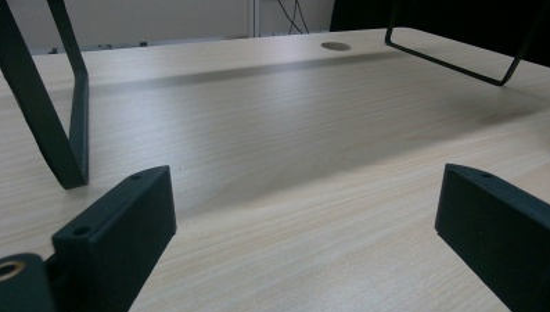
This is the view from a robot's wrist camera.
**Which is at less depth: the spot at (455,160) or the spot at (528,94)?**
The spot at (455,160)

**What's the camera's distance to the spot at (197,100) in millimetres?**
Approx. 355 millimeters

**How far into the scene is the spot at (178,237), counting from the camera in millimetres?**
Approx. 185 millimeters

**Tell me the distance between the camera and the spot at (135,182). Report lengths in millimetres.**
Approx. 83 millimeters

